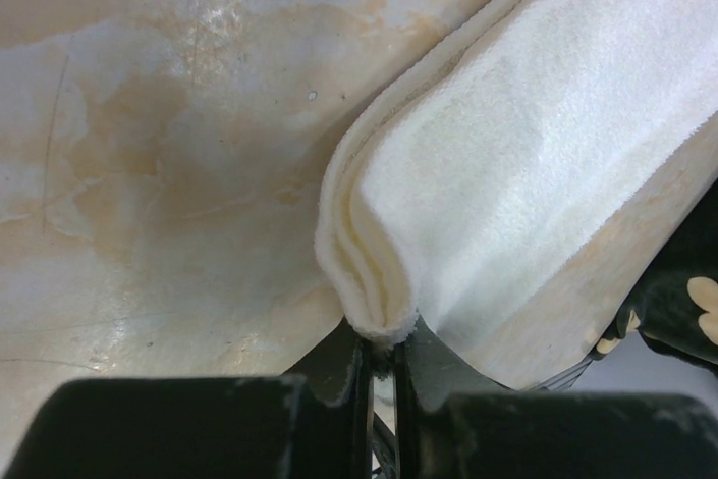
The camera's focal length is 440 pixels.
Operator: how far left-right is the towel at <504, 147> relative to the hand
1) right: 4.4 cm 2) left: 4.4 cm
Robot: 1) right: 4.4 cm
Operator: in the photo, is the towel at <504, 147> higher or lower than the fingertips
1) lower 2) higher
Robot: 2) higher
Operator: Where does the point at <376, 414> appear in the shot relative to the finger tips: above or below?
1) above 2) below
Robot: 2) below
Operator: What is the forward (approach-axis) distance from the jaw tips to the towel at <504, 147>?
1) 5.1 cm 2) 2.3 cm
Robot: 1) 5.1 cm
